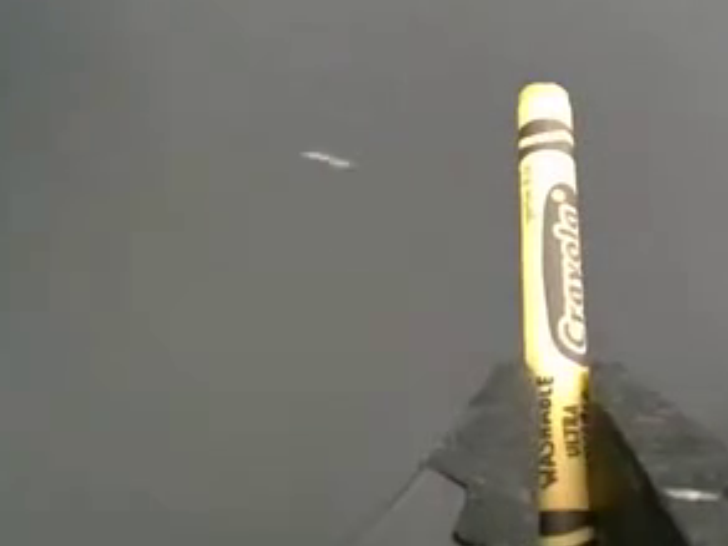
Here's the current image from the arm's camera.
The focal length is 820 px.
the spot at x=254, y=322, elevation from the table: 0.00 m
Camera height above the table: 0.22 m
